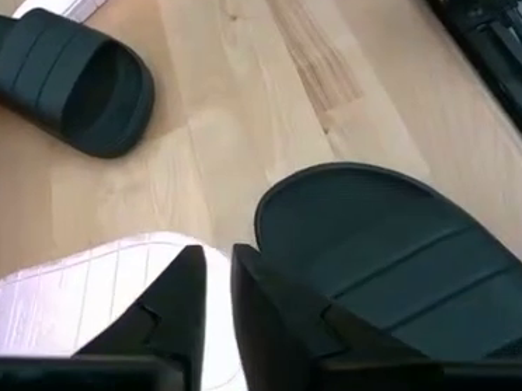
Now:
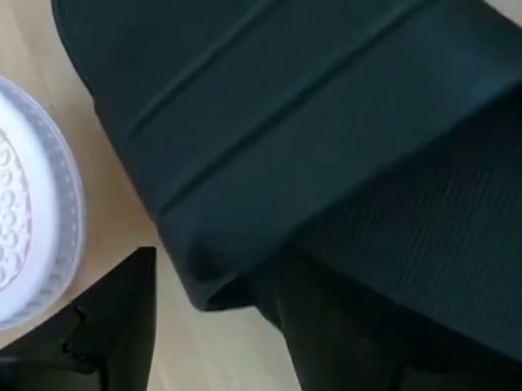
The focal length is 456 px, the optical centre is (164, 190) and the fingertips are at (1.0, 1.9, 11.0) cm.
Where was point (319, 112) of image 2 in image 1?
[437, 319]
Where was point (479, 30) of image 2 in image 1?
out of view
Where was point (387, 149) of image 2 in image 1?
[478, 346]
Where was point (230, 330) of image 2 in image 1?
out of view
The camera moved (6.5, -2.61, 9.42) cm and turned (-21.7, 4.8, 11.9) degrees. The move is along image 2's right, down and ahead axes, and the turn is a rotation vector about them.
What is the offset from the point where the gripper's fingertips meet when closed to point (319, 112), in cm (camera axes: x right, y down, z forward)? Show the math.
In image 1: (437, 319)
Lens distortion: too large to triangulate
Depth by eye ≈ 10.2 cm
Right of the camera = (x - centre x) · depth / focal length = (319 - 164) · 10.2 / 456 = 3.5 cm
Down from the camera = (y - centre y) · depth / focal length = (112 - 190) · 10.2 / 456 = -1.7 cm
From the fingertips = (right, down, depth) - fingertips = (3.5, -1.7, 10.2) - (1.0, 1.9, 11.0) = (2.5, -3.6, -0.8) cm
Between the fingers? no
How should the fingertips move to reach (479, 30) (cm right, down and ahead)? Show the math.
In image 1: out of view, so can't triangulate
Depth by eye ≈ 9.2 cm
Right of the camera = (x - centre x) · depth / focal length = (479 - 164) · 9.2 / 456 = 6.4 cm
Down from the camera = (y - centre y) · depth / focal length = (30 - 190) · 9.2 / 456 = -3.2 cm
From the fingertips = (right, down, depth) - fingertips = (6.4, -3.2, 9.2) - (1.0, 1.9, 11.0) = (5.4, -5.1, -1.8) cm
Between the fingers? no
